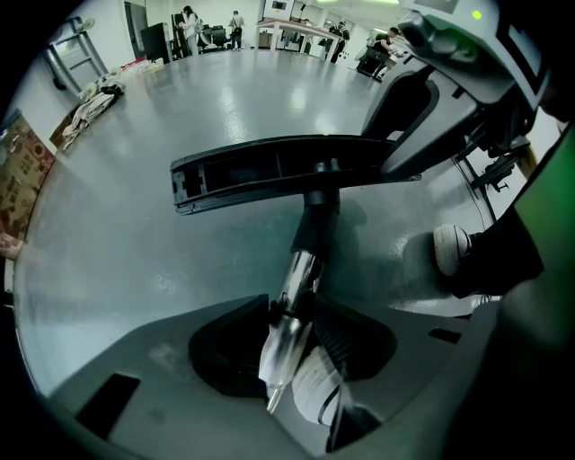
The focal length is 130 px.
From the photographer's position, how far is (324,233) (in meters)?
0.118

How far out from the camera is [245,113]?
20.4 cm

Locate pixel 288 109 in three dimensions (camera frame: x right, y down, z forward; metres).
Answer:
(-0.006, -0.240, 0.217)

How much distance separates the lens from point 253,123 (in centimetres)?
19.7

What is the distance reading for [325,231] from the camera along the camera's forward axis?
0.118 m

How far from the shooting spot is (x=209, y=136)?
174mm

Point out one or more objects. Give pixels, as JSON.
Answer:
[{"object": "silver wand", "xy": [296, 274]}, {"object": "black floor nozzle", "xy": [269, 171]}]

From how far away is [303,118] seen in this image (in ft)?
0.698

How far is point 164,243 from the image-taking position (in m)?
0.128

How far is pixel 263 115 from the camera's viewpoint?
0.677ft

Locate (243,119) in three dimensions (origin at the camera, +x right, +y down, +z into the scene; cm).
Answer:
(-8.6, -20.1, 19.8)
